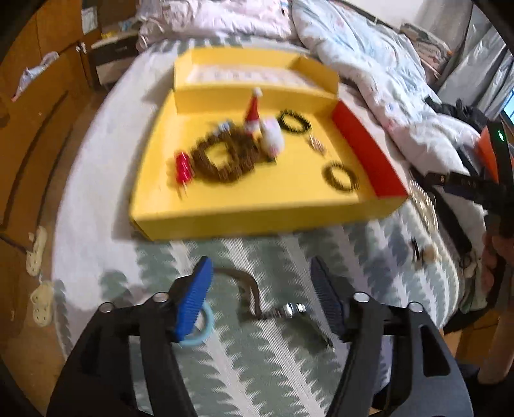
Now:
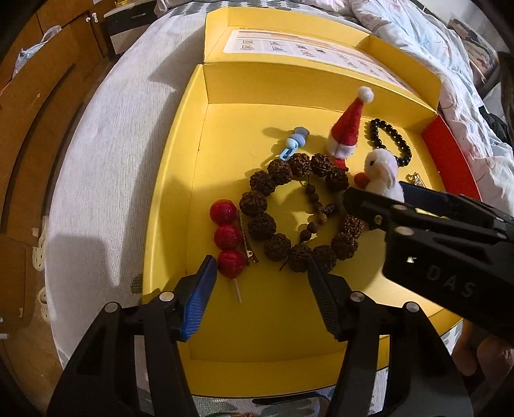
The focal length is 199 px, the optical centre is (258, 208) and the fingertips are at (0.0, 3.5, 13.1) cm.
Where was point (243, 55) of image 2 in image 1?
[198, 84]
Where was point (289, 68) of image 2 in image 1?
[229, 89]
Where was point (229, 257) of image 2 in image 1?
[182, 174]
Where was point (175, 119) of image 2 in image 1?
[155, 124]
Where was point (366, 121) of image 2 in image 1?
[278, 112]
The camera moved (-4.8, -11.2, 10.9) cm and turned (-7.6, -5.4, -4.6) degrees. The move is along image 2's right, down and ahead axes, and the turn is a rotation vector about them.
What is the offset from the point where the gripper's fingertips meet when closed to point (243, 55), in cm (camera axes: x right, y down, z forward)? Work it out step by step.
Match in image 1: (198, 84)
Lens distortion: too large to triangulate
Estimated depth ≈ 16.0 cm
Right of the camera ≈ -1.6 cm
Down from the camera ≈ -15.8 cm
From the fingertips = (right, down, depth) − fingertips = (-1.6, -15.8, 16.0) − (0.0, 3.5, 13.1) = (-1.6, -19.3, 2.9) cm
Is that point where the fingertips would close? no
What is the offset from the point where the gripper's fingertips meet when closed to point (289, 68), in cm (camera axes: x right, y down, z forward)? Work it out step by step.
Match in image 1: (229, 89)
Lens distortion: too large to triangulate
Estimated depth ≈ 16.1 cm
Right of the camera ≈ 3.1 cm
Down from the camera ≈ -14.1 cm
From the fingertips = (right, down, depth) − fingertips = (3.1, -14.1, 16.1) − (0.0, 3.5, 13.1) = (3.1, -17.6, 3.0) cm
Is that point where the fingertips would close? no
